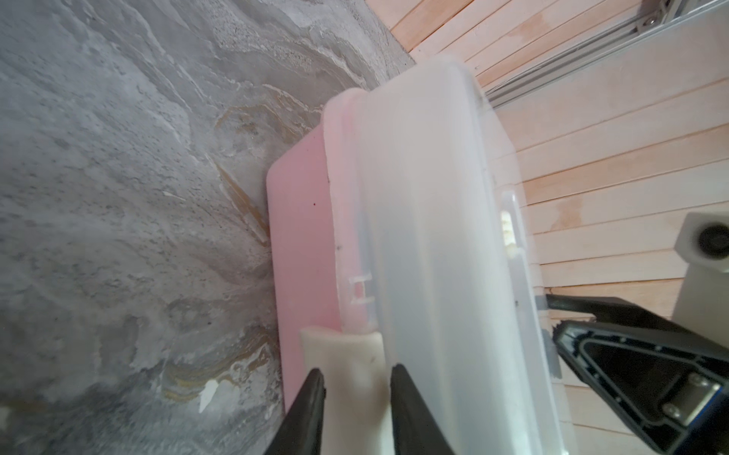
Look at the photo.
Operator: Find which of the spot at (367, 57) and the spot at (451, 196) lies farther from the camera.
Robot: spot at (367, 57)
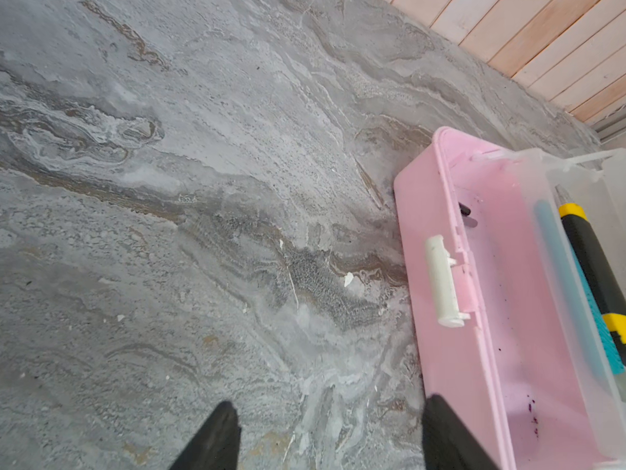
Operator: Find which of the spot at (336, 365) and the spot at (391, 6) lies farther from the camera.
Robot: spot at (391, 6)
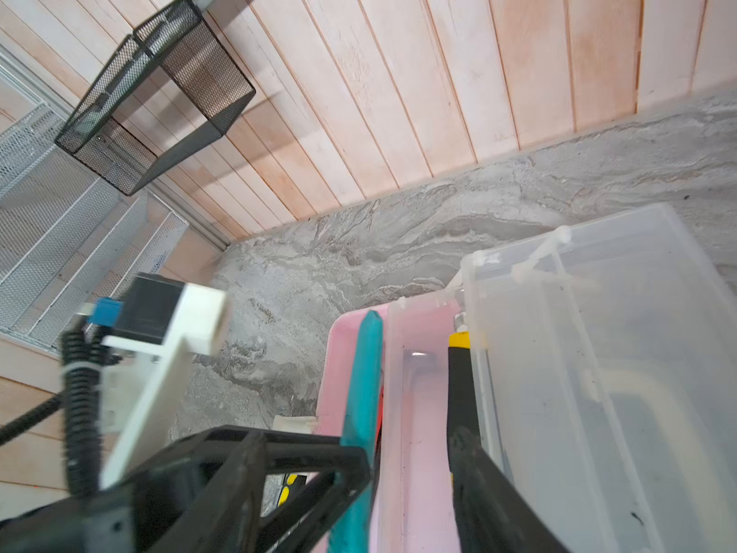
Operator: Find which of the spot at (277, 412) and the spot at (198, 408) lies farther from the camera.
Robot: spot at (198, 408)
